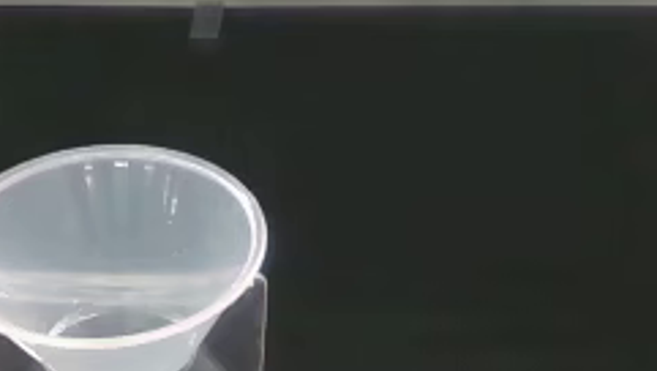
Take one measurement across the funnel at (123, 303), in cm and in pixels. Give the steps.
Physical size: about 7.7 cm
Edges: (46, 370), (249, 196)
Size in pixels = sqrt((249 - 46)^2 + (370 - 196)^2) = 267 px
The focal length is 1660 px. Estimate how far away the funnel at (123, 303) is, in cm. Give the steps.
Depth = focal length * physical size / size in pixels = 1660 * 7.7 / 267 = 47.9 cm
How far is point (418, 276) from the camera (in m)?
0.830
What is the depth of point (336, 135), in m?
0.930
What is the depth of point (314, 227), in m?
0.861
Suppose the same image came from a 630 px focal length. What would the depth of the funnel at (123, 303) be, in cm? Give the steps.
Depth = focal length * physical size / size in pixels = 630 * 7.7 / 267 = 18.2 cm
